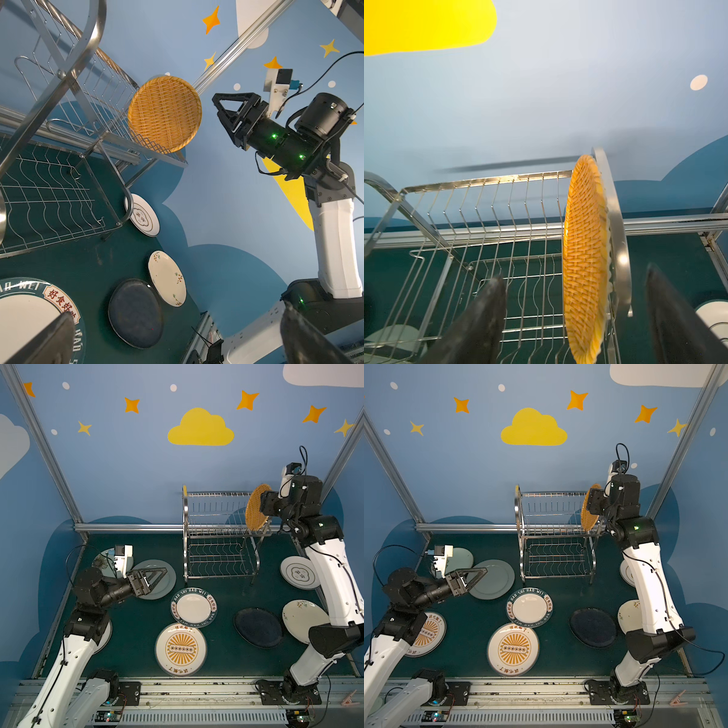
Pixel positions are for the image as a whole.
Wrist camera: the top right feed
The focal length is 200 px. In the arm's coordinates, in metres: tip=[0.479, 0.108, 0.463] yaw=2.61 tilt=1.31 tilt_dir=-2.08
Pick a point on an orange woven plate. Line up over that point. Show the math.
Orange woven plate: at (585, 258)
Going straight down, the gripper lands at: (581, 340)
Error right in the image: about 0.008 m
Error up in the image: about 0.059 m
Image right, in the arm's axes = (cos(yaw), sin(yaw)) = (cos(2.61), sin(2.61)) = (-0.862, 0.507)
Image up, in the arm's axes = (-sin(yaw), cos(yaw)) = (-0.507, -0.862)
Move = error right * image right + error up * image up = 0.008 * (-0.862, 0.507) + 0.059 * (-0.507, -0.862) = (-0.037, -0.047) m
Goal = tip + move = (0.479, 0.108) + (-0.037, -0.047) = (0.442, 0.061) m
Length of the move = sqrt((-0.037)^2 + (-0.047)^2) = 0.060 m
Lined up already (within 0.02 m)? 0.060 >= 0.02, so no
